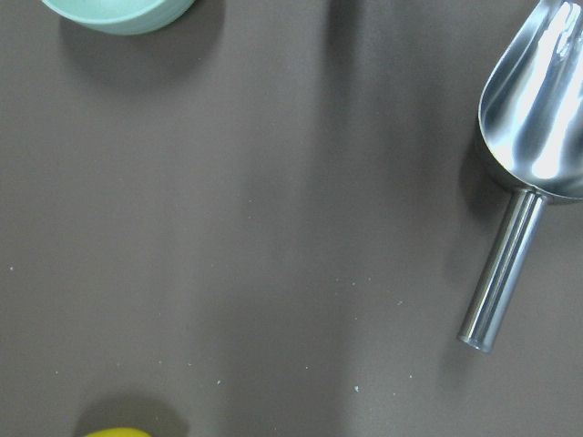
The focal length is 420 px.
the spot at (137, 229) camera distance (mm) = 315
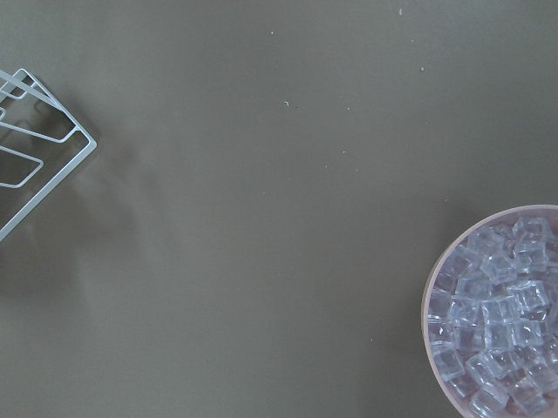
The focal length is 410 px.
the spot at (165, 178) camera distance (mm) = 460
